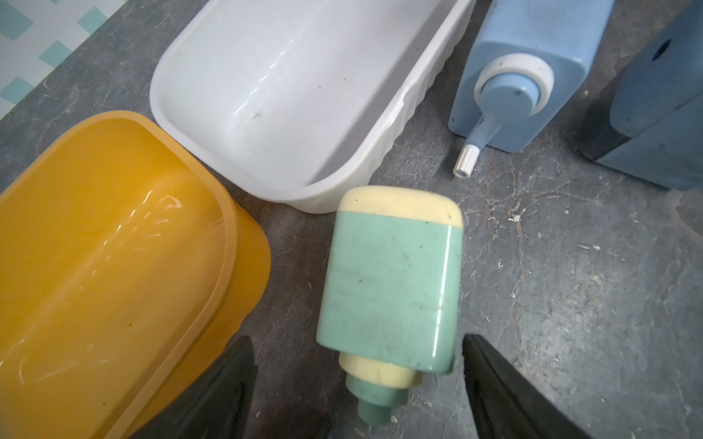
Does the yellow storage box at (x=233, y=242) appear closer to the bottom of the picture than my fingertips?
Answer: No.
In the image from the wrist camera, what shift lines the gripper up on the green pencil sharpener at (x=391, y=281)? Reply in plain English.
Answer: The sideways and vertical offset from the gripper's axis to the green pencil sharpener at (x=391, y=281) is 1.4 cm right and 2.5 cm up.
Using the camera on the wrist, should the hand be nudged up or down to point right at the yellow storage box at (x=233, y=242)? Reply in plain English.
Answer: To face the yellow storage box at (x=233, y=242) head-on, the arm should shift in its camera frame up.
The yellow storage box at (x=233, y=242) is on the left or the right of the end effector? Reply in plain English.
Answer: To bring the tool in line with the yellow storage box at (x=233, y=242), nudge it left.
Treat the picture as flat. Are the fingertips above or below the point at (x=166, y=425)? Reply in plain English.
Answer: The fingertips appear above the point at (x=166, y=425) in the picture.
